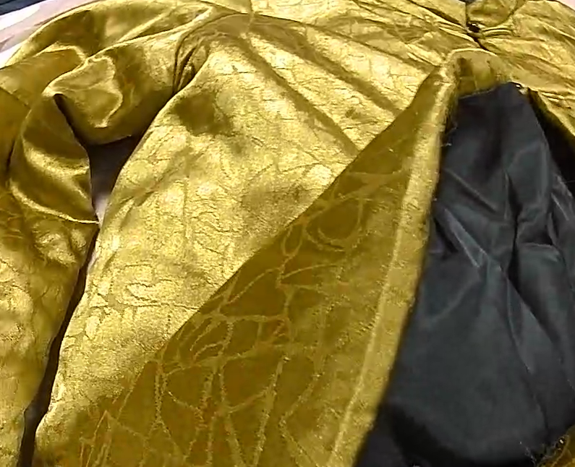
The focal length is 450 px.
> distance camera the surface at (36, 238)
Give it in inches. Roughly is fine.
approx. 7 in
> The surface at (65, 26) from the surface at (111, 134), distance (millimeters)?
approx. 114 mm
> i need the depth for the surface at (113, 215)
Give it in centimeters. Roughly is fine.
approx. 17 cm
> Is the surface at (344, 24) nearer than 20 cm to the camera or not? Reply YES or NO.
NO
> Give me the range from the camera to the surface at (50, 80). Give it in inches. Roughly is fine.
approx. 9 in
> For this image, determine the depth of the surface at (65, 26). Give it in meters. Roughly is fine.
approx. 0.24 m
